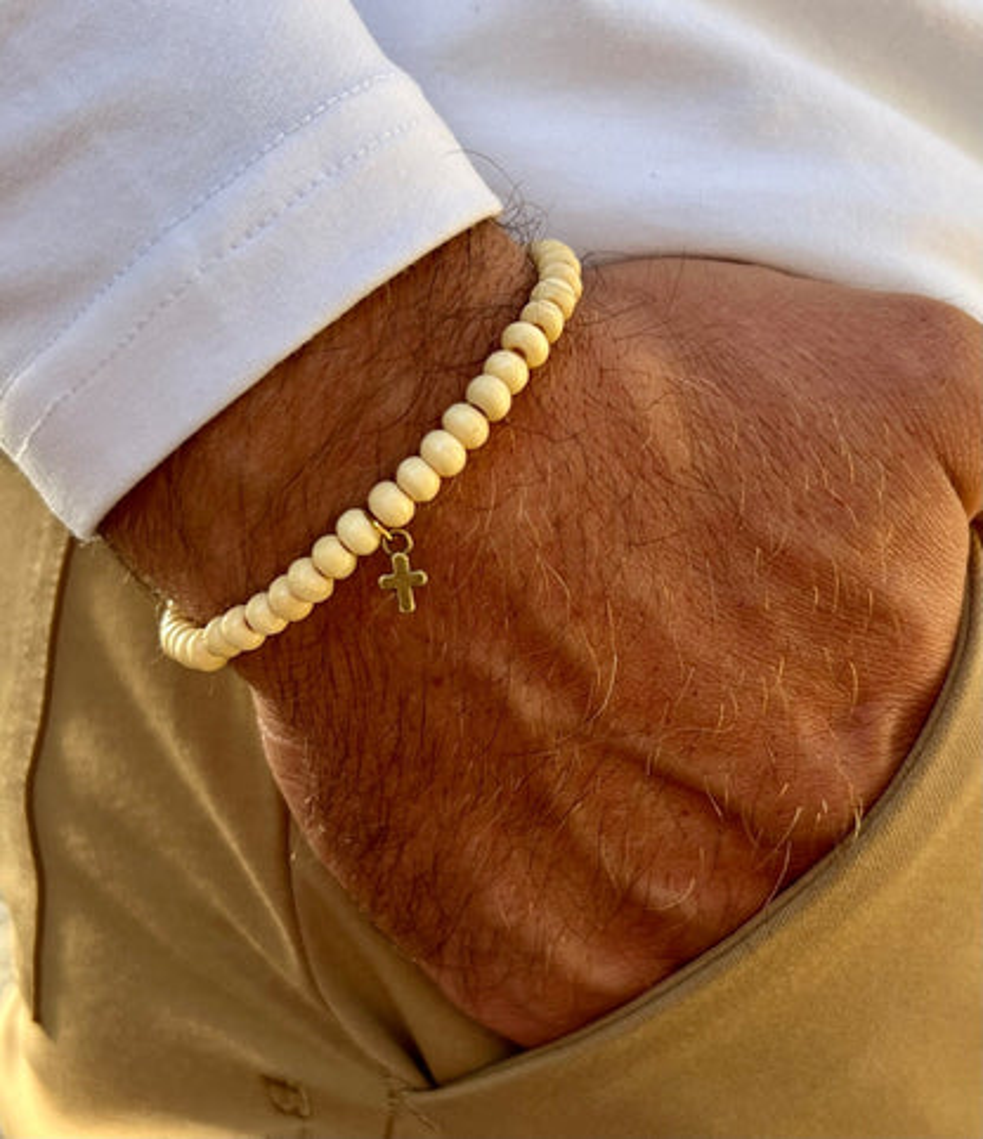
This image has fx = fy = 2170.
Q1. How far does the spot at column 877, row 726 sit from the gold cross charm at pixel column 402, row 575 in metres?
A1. Approximately 0.075 m.

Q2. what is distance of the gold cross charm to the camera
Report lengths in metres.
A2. Approximately 0.281 m.

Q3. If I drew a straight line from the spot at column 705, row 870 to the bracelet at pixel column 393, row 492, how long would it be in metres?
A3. Approximately 0.076 m.

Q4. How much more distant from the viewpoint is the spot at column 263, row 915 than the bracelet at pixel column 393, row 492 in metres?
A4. Approximately 0.058 m.

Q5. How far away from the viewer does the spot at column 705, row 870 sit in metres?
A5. Approximately 0.311 m.

